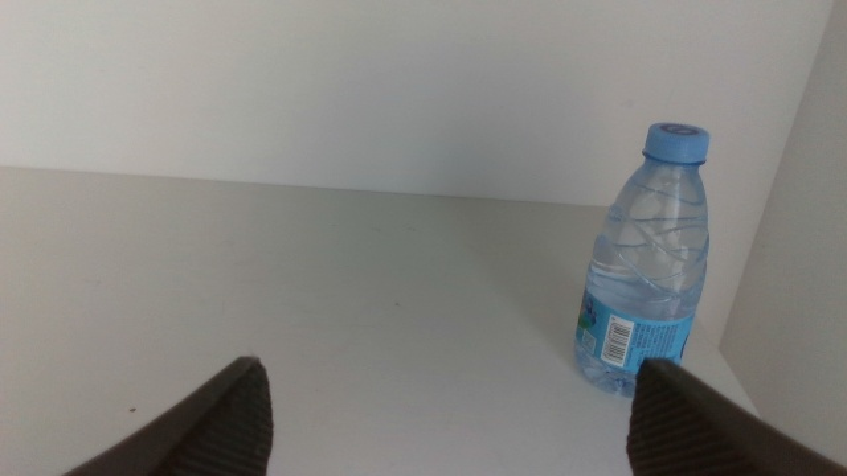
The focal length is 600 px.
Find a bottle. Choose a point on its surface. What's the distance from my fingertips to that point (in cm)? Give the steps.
Where the fingertips would meet: at (456, 396), depth ≈ 11.9 cm
Bottle: at (645, 278), depth ≈ 33.8 cm
Forward = object depth − fingertip depth = 33.8 − 11.9 = 21.9 cm
Right of the fingertips ≈ 11.8 cm
Down from the fingertips ≈ -0.8 cm
Distance = √(forward² + right² + down²) = √(21.9² + 11.8² + (-0.8)²) = 24.9 cm
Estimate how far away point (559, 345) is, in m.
0.422
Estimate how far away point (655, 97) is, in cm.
59.2
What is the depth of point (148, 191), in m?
0.610
